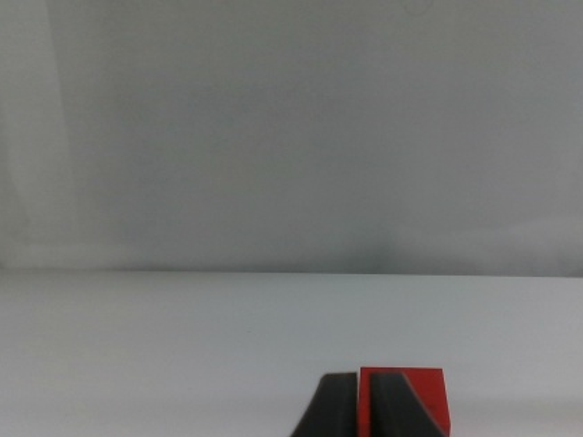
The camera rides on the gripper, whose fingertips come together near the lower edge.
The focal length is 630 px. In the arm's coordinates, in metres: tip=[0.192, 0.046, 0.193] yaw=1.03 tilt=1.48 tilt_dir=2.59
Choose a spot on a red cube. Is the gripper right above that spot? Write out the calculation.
Red cube: at (430, 390)
Where the gripper would land: below the picture
Offset right in the picture ~ 0.048 m
Offset up in the picture ~ 0.193 m
Picture right, in the arm's axes = (cos(yaw), sin(yaw)) = (cos(1.03), sin(1.03)) = (0.515, 0.857)
Picture up, in the arm's axes = (-sin(yaw), cos(yaw)) = (-0.857, 0.515)
Move = offset right * picture right + offset up * picture up = 0.048 * (0.515, 0.857) + 0.193 * (-0.857, 0.515) = (-0.141, 0.141) m
Goal = tip + move = (0.192, 0.046) + (-0.141, 0.141) = (0.051, 0.187) m
Length of the move = sqrt((-0.141)**2 + 0.141**2) = 0.199 m
Lined up (within 0.02 m)? 0.199 >= 0.02, so no
